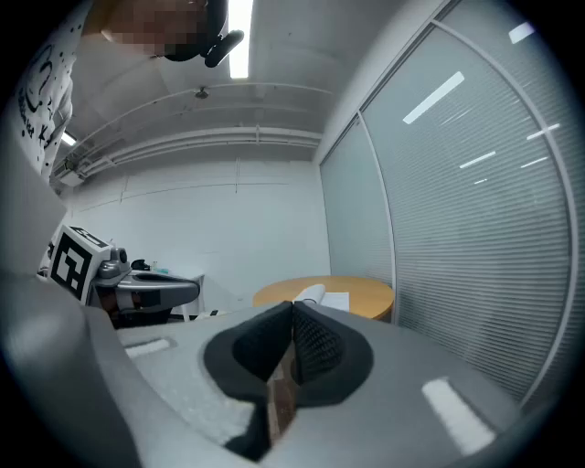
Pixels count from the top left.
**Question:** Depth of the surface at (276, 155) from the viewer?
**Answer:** The surface at (276, 155) sits about 2381 millimetres away.

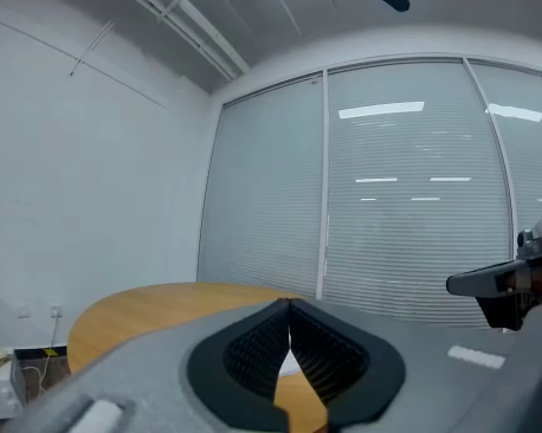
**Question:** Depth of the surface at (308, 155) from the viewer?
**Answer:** The surface at (308, 155) sits about 1157 millimetres away.

